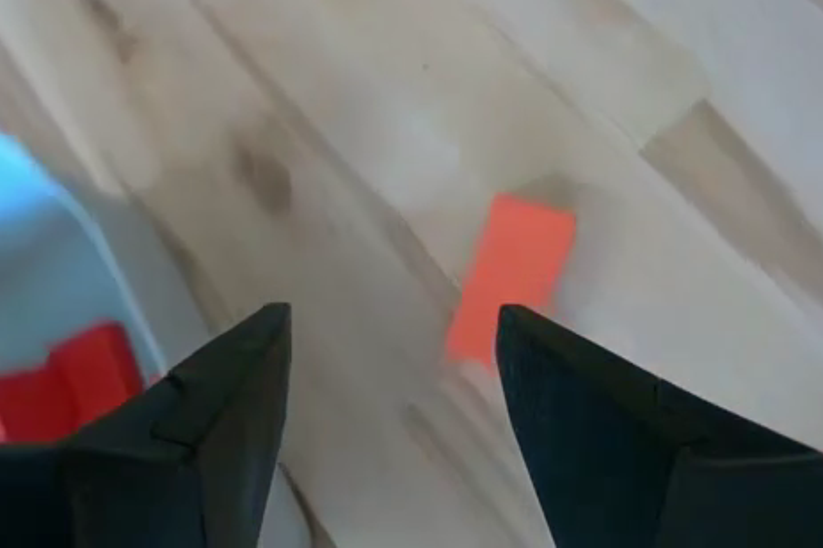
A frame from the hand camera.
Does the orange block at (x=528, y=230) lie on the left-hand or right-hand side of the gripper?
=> right
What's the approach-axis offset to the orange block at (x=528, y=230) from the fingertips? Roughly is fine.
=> ~10 centimetres
